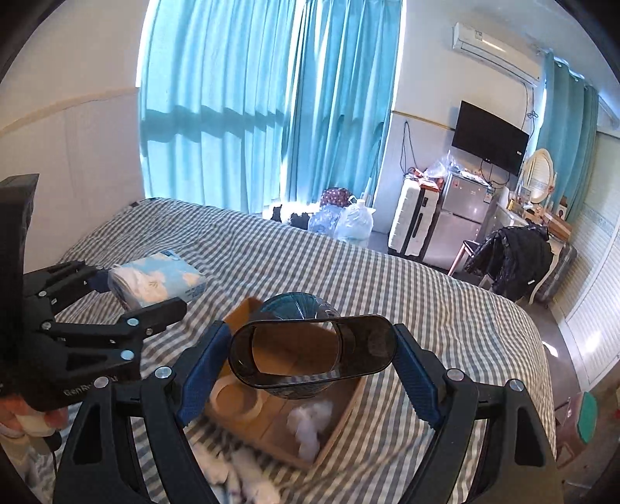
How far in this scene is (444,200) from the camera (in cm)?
157.8

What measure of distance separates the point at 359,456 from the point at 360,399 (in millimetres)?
100

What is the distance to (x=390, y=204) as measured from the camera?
2.115 metres

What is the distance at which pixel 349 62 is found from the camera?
5.224 ft

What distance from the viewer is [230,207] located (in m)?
1.562

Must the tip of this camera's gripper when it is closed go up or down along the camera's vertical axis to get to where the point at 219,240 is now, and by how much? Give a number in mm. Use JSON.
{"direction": "up", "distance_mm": 92}

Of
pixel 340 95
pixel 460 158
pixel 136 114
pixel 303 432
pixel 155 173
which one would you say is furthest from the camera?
pixel 340 95

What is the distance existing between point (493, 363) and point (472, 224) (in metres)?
1.629

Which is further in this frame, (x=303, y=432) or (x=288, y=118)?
(x=288, y=118)

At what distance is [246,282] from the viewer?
0.542m

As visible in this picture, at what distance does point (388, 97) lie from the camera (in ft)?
5.515

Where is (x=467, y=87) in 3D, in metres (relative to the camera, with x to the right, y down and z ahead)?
(1.336, -1.464, 1.289)

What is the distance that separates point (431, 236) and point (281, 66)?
6.299 feet

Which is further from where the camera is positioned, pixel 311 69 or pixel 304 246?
pixel 311 69

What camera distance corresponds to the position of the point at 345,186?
2.329 metres

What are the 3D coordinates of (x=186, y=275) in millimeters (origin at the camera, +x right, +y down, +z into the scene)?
(-99, 12, 173)

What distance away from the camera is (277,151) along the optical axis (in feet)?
6.704

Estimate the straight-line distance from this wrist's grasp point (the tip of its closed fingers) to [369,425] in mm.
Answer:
291

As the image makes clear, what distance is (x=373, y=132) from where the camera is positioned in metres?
1.935

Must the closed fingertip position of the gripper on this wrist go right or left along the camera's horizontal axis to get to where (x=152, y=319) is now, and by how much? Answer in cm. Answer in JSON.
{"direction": "left", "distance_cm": 9.8}

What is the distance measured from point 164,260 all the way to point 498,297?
78.8 cm

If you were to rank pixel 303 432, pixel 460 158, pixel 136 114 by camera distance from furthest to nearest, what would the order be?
pixel 460 158 > pixel 136 114 > pixel 303 432

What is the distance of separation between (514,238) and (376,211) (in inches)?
55.62

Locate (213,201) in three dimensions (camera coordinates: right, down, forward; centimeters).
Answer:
(-60.1, -37.1, 138.2)

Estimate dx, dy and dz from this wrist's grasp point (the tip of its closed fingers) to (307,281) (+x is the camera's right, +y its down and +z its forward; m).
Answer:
(-0.006, 0.013, 0.423)

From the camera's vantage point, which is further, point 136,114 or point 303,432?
point 136,114

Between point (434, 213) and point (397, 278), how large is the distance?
4.543 feet
